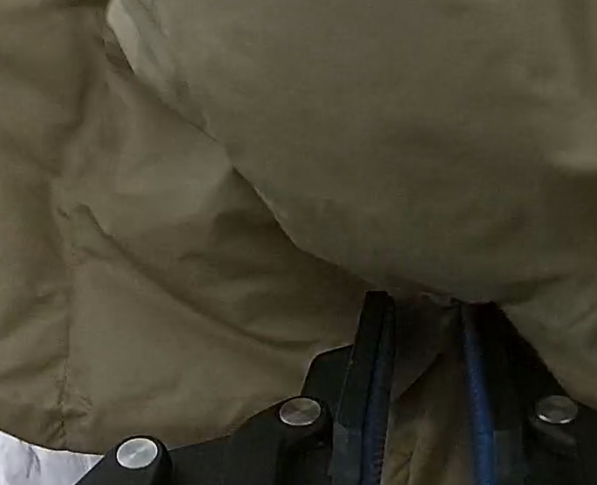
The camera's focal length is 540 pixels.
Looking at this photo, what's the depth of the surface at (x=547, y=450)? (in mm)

65 mm

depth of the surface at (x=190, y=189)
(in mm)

116 mm

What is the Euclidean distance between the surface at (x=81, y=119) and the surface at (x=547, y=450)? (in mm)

138 mm

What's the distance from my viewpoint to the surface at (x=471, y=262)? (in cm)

8.1 cm

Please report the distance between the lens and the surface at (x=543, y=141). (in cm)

6.3 cm

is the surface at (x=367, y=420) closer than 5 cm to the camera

nope

